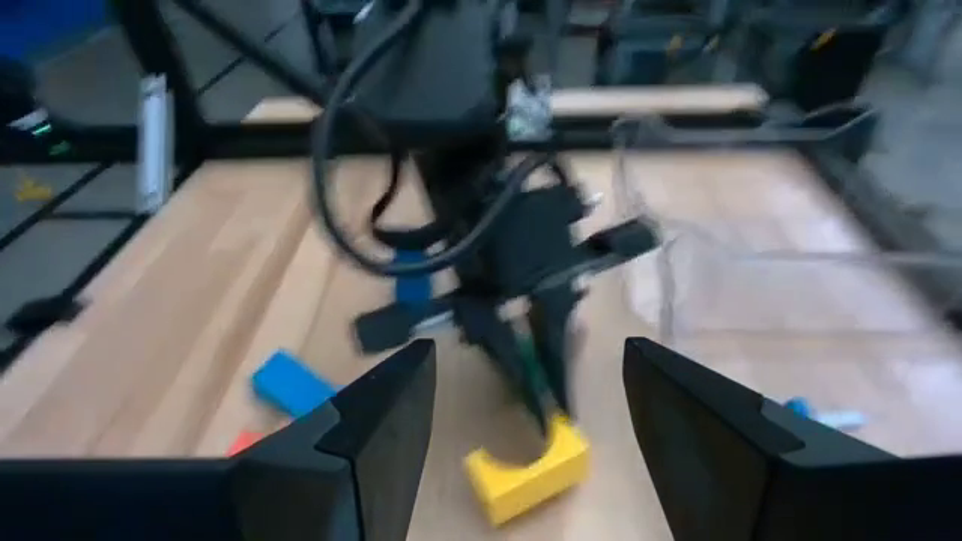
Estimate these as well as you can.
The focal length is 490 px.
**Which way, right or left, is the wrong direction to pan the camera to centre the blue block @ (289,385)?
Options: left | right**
right

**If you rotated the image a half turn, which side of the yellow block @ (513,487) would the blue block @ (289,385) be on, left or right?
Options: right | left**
right

